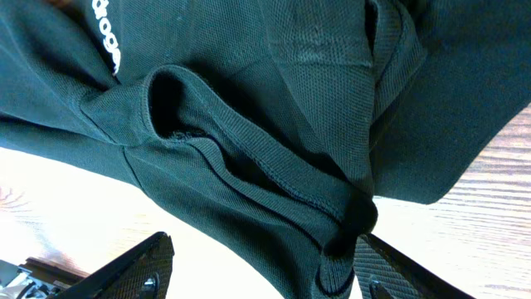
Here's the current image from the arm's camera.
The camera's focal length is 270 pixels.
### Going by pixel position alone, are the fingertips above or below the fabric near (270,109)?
below

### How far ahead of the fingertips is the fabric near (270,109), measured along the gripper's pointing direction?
55mm

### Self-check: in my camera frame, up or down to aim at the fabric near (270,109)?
up

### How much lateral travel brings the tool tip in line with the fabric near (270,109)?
right: 3mm

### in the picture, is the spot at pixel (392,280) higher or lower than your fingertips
lower

